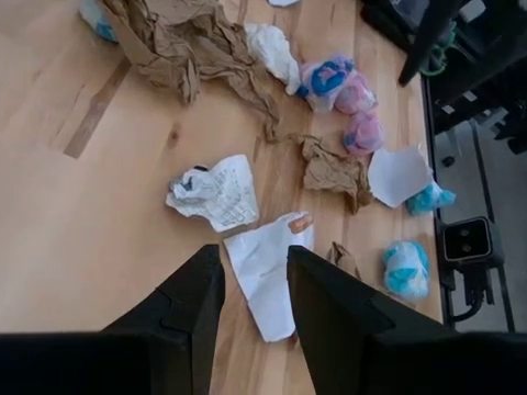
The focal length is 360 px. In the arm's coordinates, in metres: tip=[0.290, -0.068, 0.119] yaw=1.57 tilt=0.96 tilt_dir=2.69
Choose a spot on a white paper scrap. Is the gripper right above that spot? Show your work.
White paper scrap: pixel (212, 193)
Where the gripper would land: (128, 321)
Gap right in the image: about 0.043 m
Gap up in the image: about 0.086 m
Image right, in the arm's axes = (cos(yaw), sin(yaw)) = (cos(1.57), sin(1.57)) = (0.001, 1.000)
Image up, in the arm's axes = (-sin(yaw), cos(yaw)) = (-1.000, 0.001)
Move = gap right * image right + gap up * image up = 0.043 * (0.001, 1.000) + 0.086 * (-1.000, 0.001) = (-0.086, 0.043) m
Goal = tip + move = (0.290, -0.068) + (-0.086, 0.043) = (0.204, -0.025) m
Length of the move = sqrt((-0.086)^2 + 0.043^2) = 0.096 m
Lined up (within 0.02 m)? 0.096 >= 0.02, so no
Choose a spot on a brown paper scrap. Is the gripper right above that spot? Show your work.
Brown paper scrap: pixel (182, 44)
Where the gripper would land: (128, 321)
Gap right in the image: about 0.002 m
Gap up in the image: about 0.186 m
Image right, in the arm's axes = (cos(yaw), sin(yaw)) = (cos(1.57), sin(1.57)) = (0.001, 1.000)
Image up, in the arm's axes = (-sin(yaw), cos(yaw)) = (-1.000, 0.001)
Move = gap right * image right + gap up * image up = 0.002 * (0.001, 1.000) + 0.186 * (-1.000, 0.001) = (-0.186, 0.002) m
Goal = tip + move = (0.290, -0.068) + (-0.186, 0.002) = (0.104, -0.066) m
Length of the move = sqrt((-0.186)^2 + 0.002^2) = 0.186 m
Lined up (within 0.02 m)? 0.186 >= 0.02, so no
